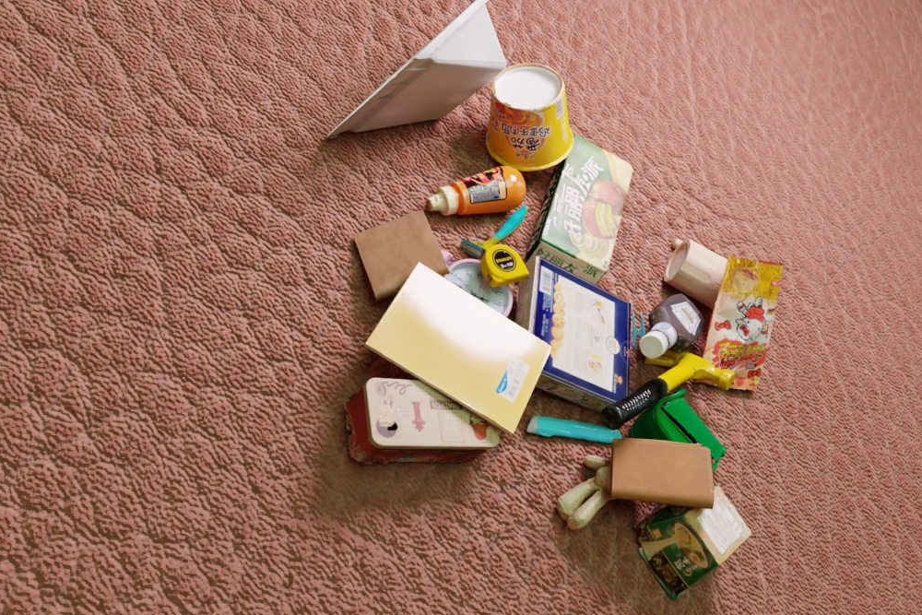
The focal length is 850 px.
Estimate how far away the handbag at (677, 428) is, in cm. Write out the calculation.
Edge pixels: (638, 416), (726, 449)
Actual size across the line of sight ≈ 13.5 cm
Apparent size = sqrt((726 - 638)^2 + (449 - 416)^2) = 94 px
Depth = focal length * actual size / apparent size = 850 * 13.5 / 94 = 122.1 cm
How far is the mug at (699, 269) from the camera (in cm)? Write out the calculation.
Edge pixels: (670, 256), (721, 284)
Actual size across the line of sight ≈ 9.6 cm
Apparent size = sqrt((721 - 670)^2 + (284 - 256)^2) = 58 px
Depth = focal length * actual size / apparent size = 850 * 9.6 / 58 = 140.7 cm
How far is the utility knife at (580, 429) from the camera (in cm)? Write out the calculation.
Edge pixels: (527, 424), (621, 436)
Actual size across the line of sight ≈ 13.0 cm
Apparent size = sqrt((621 - 527)^2 + (436 - 424)^2) = 95 px
Depth = focal length * actual size / apparent size = 850 * 13.0 / 95 = 116.3 cm
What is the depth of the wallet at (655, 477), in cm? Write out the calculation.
Edge pixels: (610, 465), (712, 478)
Actual size across the line of sight ≈ 13.4 cm
Apparent size = sqrt((712 - 610)^2 + (478 - 465)^2) = 103 px
Depth = focal length * actual size / apparent size = 850 * 13.4 / 103 = 110.6 cm
